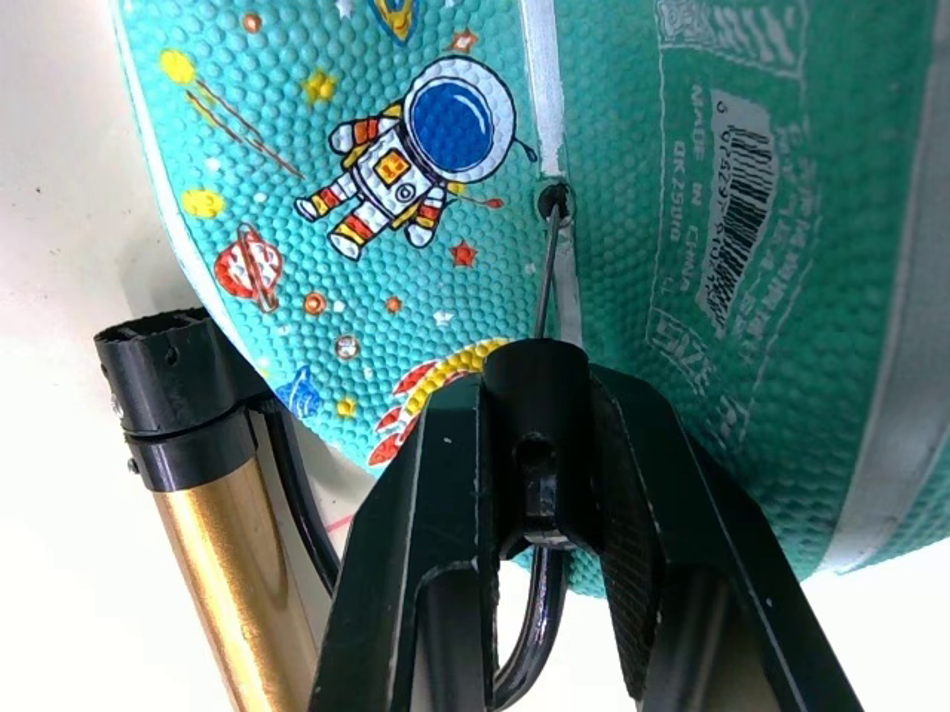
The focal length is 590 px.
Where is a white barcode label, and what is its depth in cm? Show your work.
Position in the image: (744, 141)
Endpoints: (732, 302), (746, 101)
Size in pixels = sqrt((746 - 732)^2 + (302 - 101)^2) = 201 px
Actual size ≈ 2.5 cm
Depth = focal length * actual size / size in pixels = 590 * 2.5 / 201 = 7.3 cm
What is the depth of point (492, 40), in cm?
9.8
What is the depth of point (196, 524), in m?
0.142
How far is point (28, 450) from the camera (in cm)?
14.2
